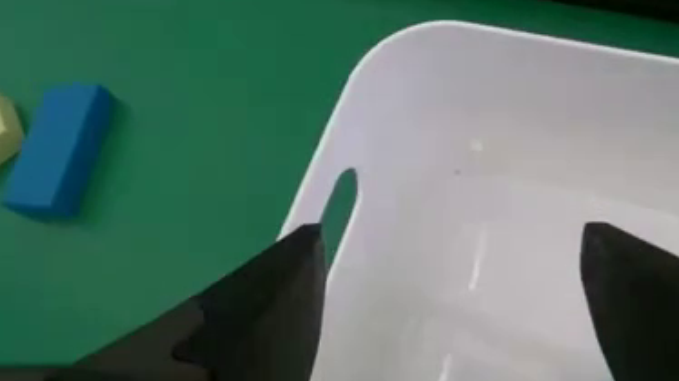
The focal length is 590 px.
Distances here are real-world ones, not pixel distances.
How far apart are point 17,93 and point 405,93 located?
0.742 ft

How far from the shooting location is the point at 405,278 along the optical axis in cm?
20.8

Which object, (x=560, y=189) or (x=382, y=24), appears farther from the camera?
(x=382, y=24)

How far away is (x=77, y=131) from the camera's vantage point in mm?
263

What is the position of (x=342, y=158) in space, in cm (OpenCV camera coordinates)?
(0.1, -0.9, 15.6)

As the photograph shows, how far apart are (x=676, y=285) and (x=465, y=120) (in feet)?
0.399

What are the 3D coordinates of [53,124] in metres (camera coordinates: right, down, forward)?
(-0.125, -0.030, 0.268)

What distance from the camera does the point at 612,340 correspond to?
90mm

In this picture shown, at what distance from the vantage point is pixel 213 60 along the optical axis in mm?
275

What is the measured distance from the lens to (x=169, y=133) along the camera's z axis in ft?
0.872

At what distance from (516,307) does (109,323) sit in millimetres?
154

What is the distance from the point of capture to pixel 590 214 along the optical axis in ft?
0.647

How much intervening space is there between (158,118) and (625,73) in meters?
0.202

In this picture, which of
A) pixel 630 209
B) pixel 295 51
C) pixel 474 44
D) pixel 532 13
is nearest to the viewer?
pixel 474 44

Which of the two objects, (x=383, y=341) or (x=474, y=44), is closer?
(x=474, y=44)

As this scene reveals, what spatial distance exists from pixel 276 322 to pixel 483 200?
14.8 centimetres

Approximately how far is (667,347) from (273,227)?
0.171m

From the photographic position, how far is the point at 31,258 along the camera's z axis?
0.857 feet

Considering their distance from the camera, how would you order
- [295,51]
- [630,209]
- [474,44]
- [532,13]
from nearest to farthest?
[474,44] → [630,209] → [532,13] → [295,51]

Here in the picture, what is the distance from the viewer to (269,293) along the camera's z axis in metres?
0.076

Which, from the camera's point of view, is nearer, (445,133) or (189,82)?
(445,133)

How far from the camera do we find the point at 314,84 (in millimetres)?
253

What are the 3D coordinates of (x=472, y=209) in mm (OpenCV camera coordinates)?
(49, 7, 210)
